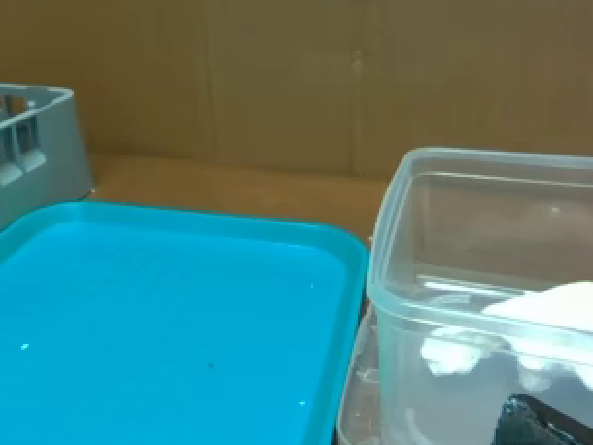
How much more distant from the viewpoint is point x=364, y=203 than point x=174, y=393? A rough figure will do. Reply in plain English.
I'd say 9 in.
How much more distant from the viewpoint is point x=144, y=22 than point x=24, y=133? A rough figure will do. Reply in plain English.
I'd say 4 in.
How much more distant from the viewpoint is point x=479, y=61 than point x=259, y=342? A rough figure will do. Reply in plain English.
I'd say 6 in.
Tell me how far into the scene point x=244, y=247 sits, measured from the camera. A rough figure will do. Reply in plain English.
It's 20 in away.
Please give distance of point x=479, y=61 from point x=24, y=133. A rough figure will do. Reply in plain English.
~16 in
